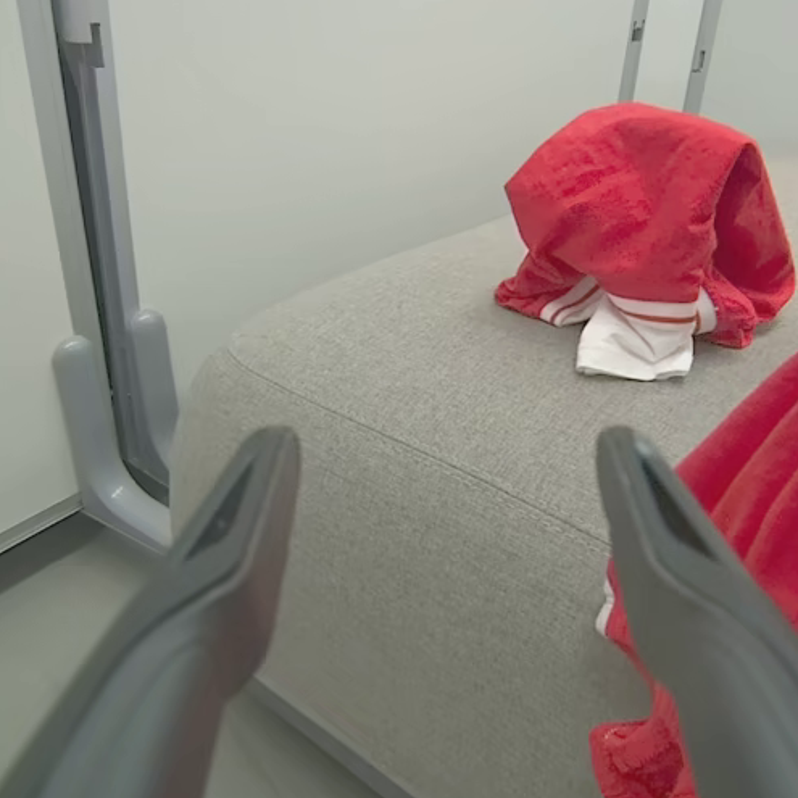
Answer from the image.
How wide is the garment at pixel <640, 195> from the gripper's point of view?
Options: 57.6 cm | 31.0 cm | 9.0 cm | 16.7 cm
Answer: 16.7 cm
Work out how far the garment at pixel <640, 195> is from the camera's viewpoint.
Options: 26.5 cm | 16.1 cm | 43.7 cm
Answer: 43.7 cm
